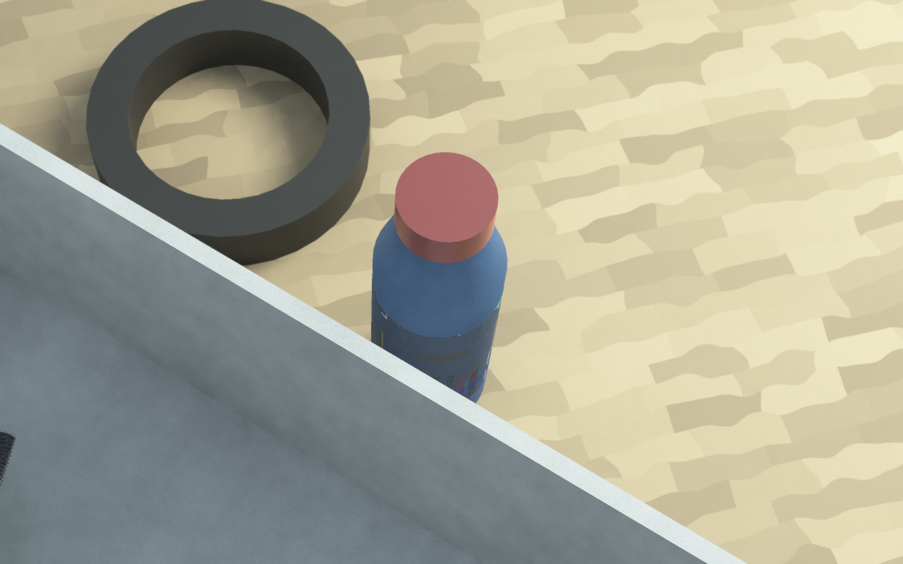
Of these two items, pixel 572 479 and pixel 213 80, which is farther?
pixel 213 80

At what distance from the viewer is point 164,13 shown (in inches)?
23.00

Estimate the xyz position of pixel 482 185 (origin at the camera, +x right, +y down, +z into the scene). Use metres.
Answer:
(0.009, -0.028, 0.433)

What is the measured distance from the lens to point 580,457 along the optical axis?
53.8 cm

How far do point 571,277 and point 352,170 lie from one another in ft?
0.30

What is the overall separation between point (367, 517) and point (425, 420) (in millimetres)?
100

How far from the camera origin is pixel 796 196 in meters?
0.59

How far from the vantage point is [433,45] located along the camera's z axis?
0.61m

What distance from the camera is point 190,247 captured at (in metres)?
0.43

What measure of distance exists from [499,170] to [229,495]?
6.60 inches

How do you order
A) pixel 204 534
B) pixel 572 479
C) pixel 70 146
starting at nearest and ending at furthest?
pixel 572 479
pixel 204 534
pixel 70 146

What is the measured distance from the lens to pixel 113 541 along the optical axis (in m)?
0.51

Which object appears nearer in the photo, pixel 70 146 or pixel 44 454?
pixel 44 454

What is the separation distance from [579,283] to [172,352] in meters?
0.16

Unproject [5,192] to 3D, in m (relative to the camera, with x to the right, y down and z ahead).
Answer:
(-0.143, -0.029, 0.478)

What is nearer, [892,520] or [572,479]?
[572,479]

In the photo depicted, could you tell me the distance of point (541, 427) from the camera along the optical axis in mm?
542

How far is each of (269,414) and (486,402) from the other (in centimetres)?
8.2

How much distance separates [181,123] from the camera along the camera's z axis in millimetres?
590

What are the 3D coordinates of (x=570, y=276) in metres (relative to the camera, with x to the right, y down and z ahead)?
(0.045, -0.002, 0.570)

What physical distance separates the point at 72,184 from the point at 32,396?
0.404 ft

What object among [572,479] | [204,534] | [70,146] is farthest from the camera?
[70,146]

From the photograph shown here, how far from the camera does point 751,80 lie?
0.61 metres
